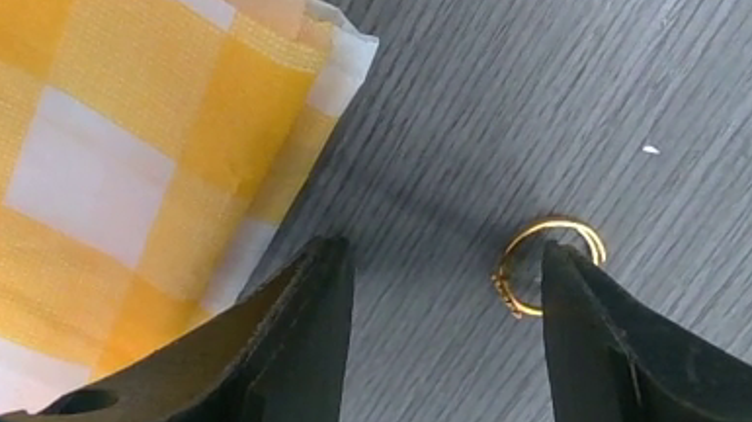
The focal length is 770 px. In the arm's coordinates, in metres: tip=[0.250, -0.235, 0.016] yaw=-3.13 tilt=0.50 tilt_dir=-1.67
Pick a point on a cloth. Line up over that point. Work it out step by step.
Cloth: at (65, 120)
Where the gripper would land: (442, 246)
Gap right in the picture ≈ -0.065 m
Gap up in the picture ≈ 0.031 m
Picture right, in the arm's axes = (cos(yaw), sin(yaw)) = (cos(-3.13), sin(-3.13)) = (-1.000, -0.012)
Picture up, in the arm's axes = (-sin(yaw), cos(yaw)) = (0.012, -1.000)
Move = gap right × picture right + gap up × picture up = -0.065 × (-1.000, -0.012) + 0.031 × (0.012, -1.000) = (0.065, -0.030) m
Goal = tip + move = (0.250, -0.235) + (0.065, -0.030) = (0.315, -0.265) m
Length of the move = √(0.065² + (-0.030)²) = 0.072 m
Lined up before the move (within 0.02 m)? 0.072 ≥ 0.02, so no
